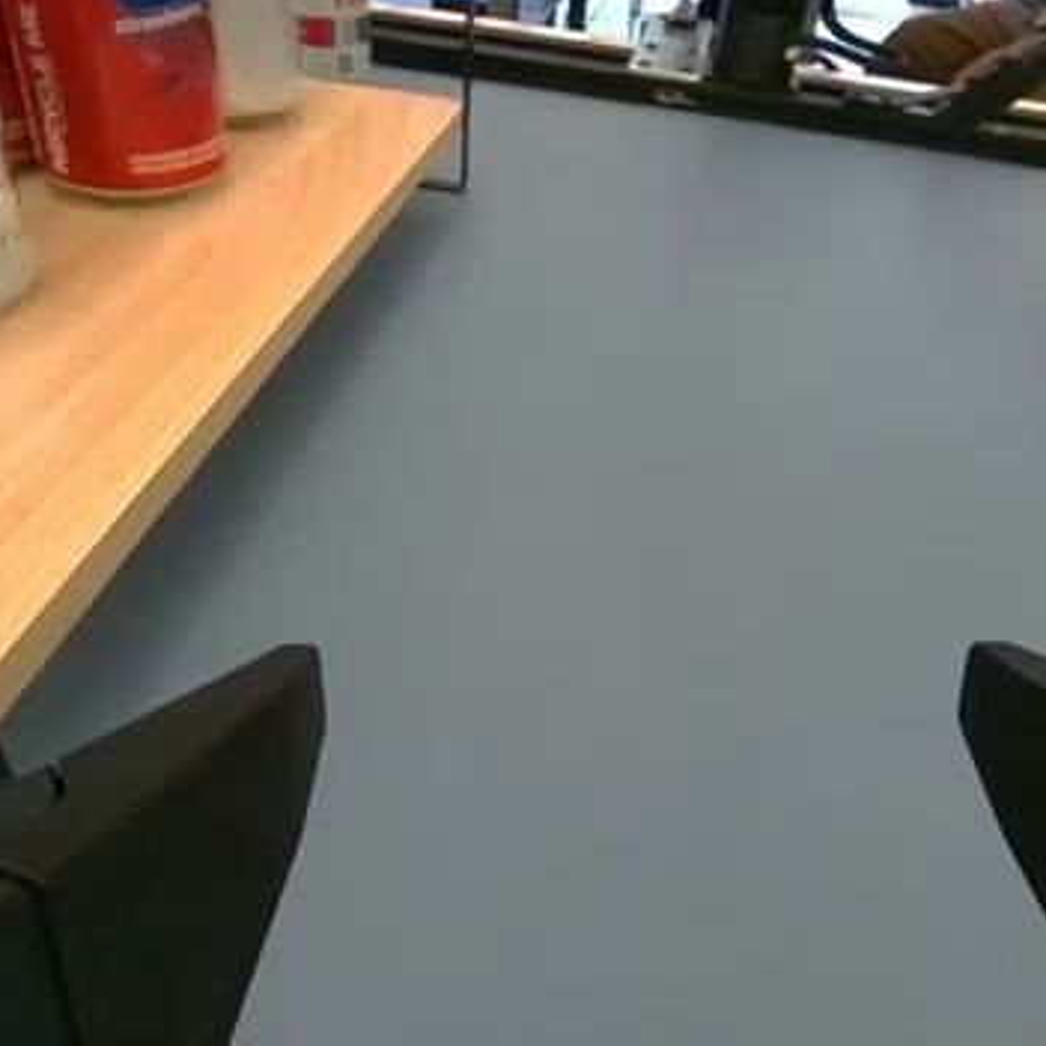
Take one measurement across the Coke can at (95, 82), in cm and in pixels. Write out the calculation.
Real size ≈ 6.6 cm
Endpoints: (25, 94), (216, 62)
Apparent size = √((216 - 25)² + (94 - 62)²) = 194 px
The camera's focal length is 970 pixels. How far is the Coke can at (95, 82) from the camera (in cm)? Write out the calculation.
Depth = focal length × real size / apparent size = 970 × 6.6 / 194 = 33.0 cm
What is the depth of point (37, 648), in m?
0.193
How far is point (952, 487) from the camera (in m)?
0.349
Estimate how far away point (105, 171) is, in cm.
34.4
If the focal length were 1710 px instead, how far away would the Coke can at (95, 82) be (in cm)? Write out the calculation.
Depth = focal length × real size / apparent size = 1710 × 6.6 / 194 = 58.2 cm
